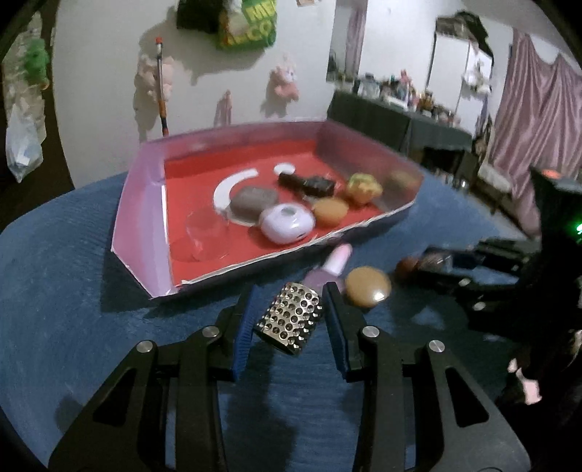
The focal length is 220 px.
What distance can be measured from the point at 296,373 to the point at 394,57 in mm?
2210

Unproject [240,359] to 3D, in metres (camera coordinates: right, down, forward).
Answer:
(-0.018, 0.046, 0.070)

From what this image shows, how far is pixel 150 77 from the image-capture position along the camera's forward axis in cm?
75.8

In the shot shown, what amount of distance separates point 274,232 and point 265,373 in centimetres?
12.2

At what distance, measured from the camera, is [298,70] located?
3.868ft

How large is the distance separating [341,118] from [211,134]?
139.4 cm

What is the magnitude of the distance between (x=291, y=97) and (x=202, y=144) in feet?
3.860

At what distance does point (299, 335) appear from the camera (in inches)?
3.76

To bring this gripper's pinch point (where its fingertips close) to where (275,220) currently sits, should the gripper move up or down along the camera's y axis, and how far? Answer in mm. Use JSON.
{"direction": "up", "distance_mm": 45}

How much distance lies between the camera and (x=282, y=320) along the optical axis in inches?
3.81

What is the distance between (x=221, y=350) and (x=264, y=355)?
0.272 ft

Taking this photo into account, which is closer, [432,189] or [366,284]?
[366,284]

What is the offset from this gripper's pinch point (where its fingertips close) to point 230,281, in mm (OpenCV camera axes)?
(-47, 6, 42)

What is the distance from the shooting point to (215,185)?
29.5cm

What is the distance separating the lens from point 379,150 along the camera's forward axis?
29.1 cm

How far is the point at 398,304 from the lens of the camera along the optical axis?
0.580 ft

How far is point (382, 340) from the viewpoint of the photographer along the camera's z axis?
69mm

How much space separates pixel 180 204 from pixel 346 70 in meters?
1.661

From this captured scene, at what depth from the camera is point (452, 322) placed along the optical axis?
0.160 metres

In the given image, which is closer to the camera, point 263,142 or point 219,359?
point 219,359

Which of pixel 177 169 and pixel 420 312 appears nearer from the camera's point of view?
pixel 420 312

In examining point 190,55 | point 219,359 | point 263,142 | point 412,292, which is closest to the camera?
point 219,359

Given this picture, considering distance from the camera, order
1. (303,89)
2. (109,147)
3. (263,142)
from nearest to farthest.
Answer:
1. (263,142)
2. (109,147)
3. (303,89)

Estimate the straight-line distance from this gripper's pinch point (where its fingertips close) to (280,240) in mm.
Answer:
81

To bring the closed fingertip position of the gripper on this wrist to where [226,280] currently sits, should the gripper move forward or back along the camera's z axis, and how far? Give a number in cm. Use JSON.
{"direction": "forward", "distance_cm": 3.1}

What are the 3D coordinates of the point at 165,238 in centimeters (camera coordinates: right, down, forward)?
(-12.9, 0.7, 21.1)

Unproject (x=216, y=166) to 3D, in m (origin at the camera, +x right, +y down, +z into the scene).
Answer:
(-0.110, -0.100, 0.319)
